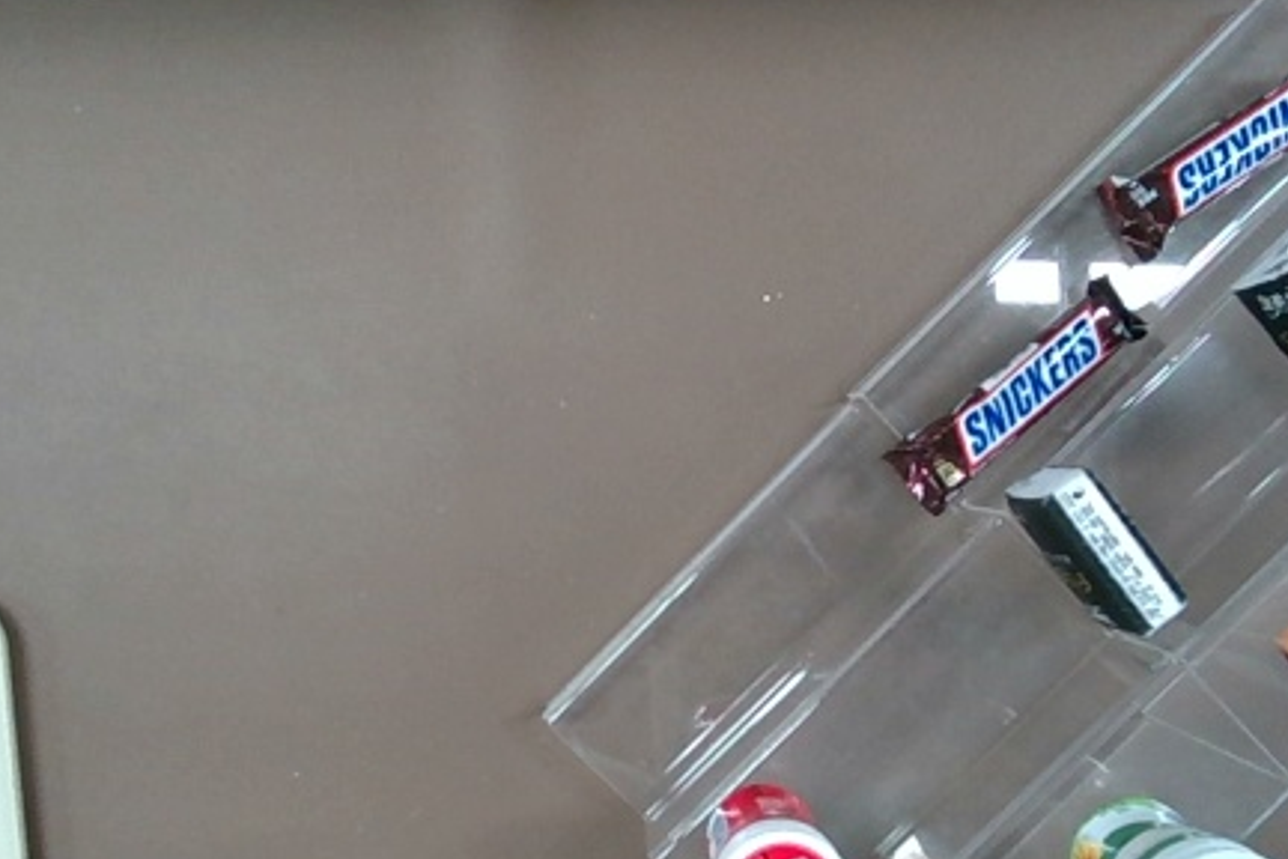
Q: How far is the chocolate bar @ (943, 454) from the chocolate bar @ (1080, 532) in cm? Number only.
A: 9.5
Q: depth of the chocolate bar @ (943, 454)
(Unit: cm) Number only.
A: 53.7
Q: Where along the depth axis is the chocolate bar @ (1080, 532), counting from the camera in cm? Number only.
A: 45.6
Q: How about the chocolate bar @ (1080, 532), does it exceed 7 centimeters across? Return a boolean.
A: false
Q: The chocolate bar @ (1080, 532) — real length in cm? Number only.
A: 7.6
